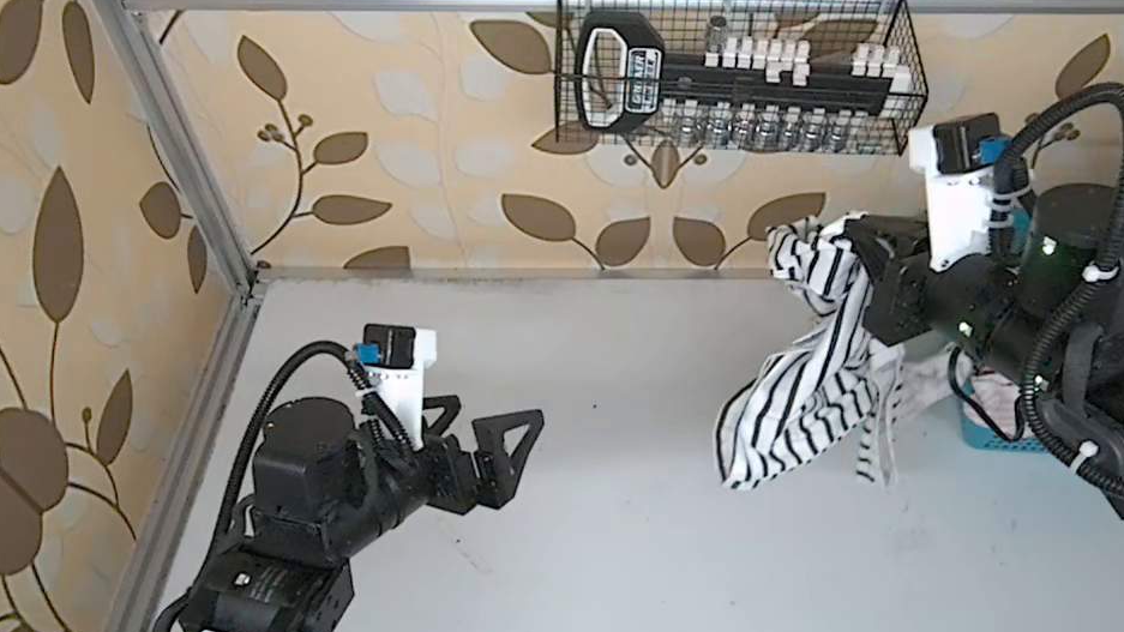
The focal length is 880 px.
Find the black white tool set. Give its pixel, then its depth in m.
(737, 90), 0.850 m
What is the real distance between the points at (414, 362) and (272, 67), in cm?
56.2
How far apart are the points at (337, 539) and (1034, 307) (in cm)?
45.7
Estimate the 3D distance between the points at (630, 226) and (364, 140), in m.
0.36
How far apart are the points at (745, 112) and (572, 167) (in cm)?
31.7
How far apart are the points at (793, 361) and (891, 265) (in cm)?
16.4
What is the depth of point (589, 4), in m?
0.93
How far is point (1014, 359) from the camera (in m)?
0.52
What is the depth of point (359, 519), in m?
0.61
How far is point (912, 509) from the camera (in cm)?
100.3
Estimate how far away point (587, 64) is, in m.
0.84
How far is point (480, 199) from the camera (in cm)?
117.8
